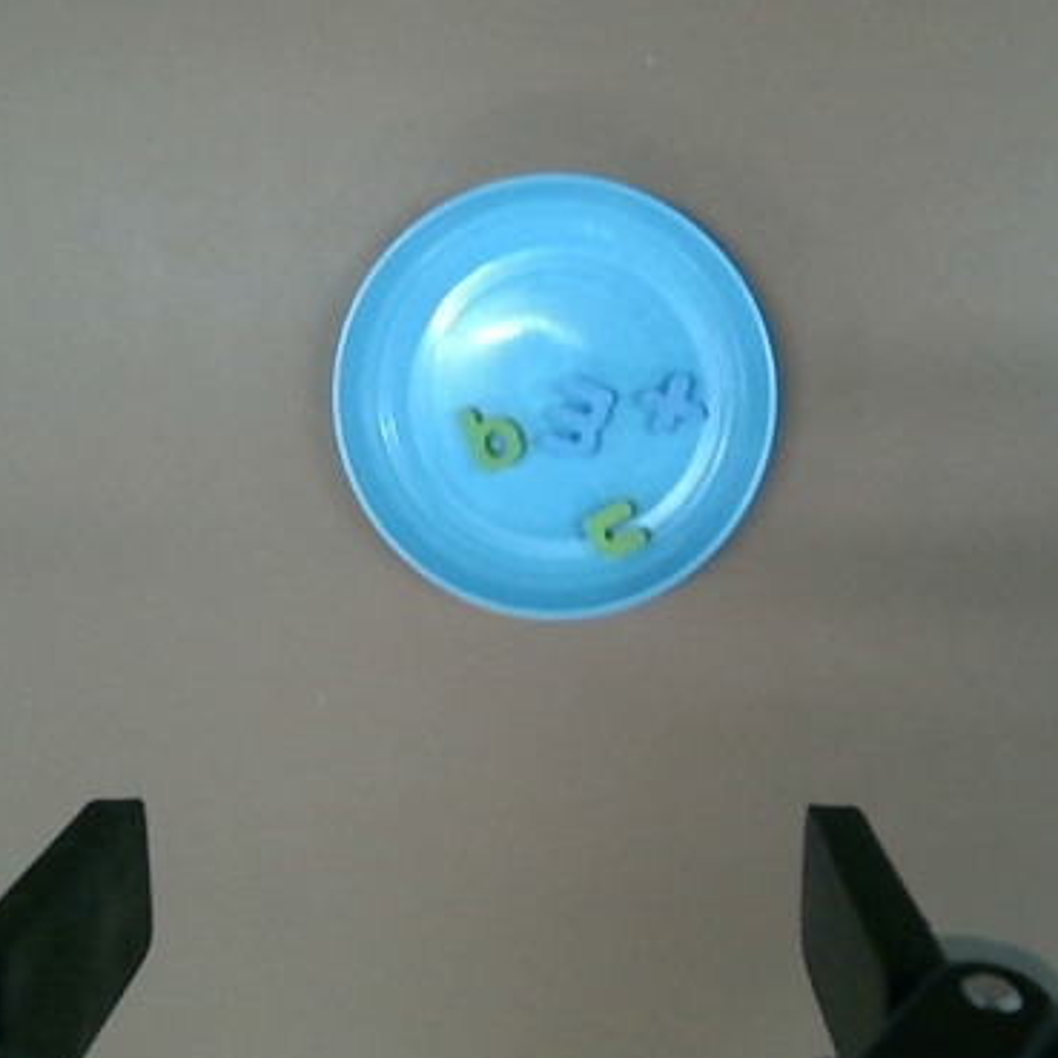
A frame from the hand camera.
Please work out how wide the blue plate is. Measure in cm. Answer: approximately 20.0 cm
